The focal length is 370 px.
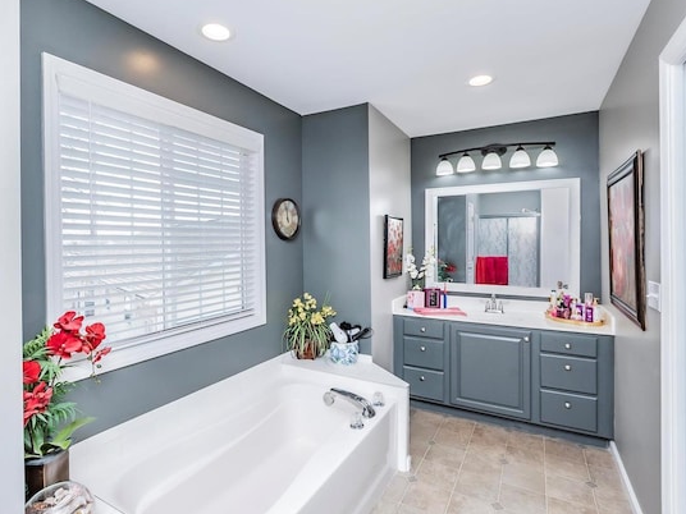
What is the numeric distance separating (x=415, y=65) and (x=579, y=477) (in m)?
2.82

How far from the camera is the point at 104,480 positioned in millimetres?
1592

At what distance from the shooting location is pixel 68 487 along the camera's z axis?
1.17 m

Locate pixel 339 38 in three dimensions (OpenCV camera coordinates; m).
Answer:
(-0.02, -1.18, 2.02)

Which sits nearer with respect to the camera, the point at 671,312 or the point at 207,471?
the point at 671,312

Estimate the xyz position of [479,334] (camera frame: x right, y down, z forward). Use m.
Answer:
(1.11, 0.64, 3.15)

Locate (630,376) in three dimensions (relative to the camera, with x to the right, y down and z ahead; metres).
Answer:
(1.66, 0.69, 2.27)

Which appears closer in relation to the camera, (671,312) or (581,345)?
(671,312)

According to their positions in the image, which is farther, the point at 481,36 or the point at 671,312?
the point at 481,36

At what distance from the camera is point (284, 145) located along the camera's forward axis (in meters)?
2.98

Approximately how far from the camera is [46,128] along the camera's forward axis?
4.82 ft

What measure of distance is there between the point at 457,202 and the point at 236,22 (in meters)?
2.61

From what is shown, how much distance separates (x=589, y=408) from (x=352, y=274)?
196cm

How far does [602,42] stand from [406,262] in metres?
2.14

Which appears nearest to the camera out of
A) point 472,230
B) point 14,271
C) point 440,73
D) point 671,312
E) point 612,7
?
point 14,271

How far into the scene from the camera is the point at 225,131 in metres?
2.38

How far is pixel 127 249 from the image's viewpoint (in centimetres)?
181

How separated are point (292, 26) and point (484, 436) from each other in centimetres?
312

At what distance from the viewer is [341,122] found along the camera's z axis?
3.02 m

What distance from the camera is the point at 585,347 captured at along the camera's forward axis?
2816 mm

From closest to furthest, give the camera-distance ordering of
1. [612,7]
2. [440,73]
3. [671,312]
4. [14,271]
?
[14,271]
[671,312]
[612,7]
[440,73]

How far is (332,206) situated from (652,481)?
8.07 feet

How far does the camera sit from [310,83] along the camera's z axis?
8.39ft
